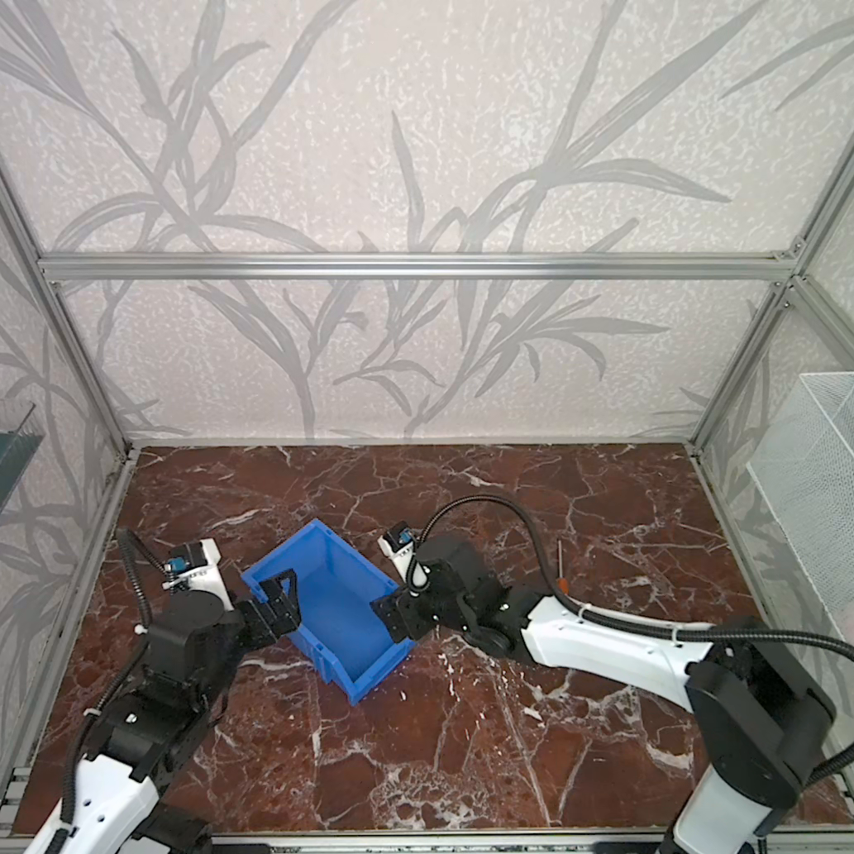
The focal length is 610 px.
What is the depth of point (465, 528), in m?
1.101
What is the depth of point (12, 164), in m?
0.857
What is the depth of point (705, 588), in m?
1.026
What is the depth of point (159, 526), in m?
1.108
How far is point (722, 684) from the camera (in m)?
0.464
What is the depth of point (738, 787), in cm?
49.8
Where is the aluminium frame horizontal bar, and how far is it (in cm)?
(739, 266), 95.6 cm
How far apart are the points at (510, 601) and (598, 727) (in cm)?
34.9
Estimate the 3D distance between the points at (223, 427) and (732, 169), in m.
0.972
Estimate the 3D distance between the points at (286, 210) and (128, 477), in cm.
61.1
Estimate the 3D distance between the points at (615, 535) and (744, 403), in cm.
36.2
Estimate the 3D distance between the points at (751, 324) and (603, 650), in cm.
80.5
